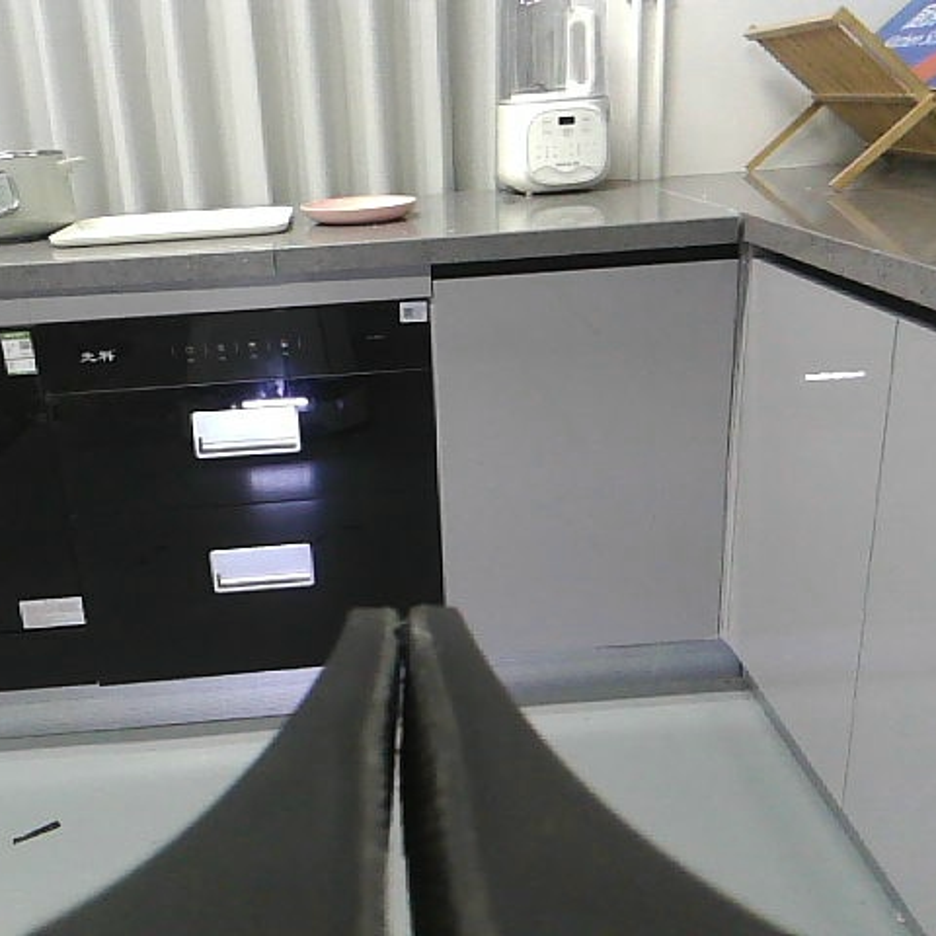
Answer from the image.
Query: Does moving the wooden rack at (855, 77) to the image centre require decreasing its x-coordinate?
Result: yes
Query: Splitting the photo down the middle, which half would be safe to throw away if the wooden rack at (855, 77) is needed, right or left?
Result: left
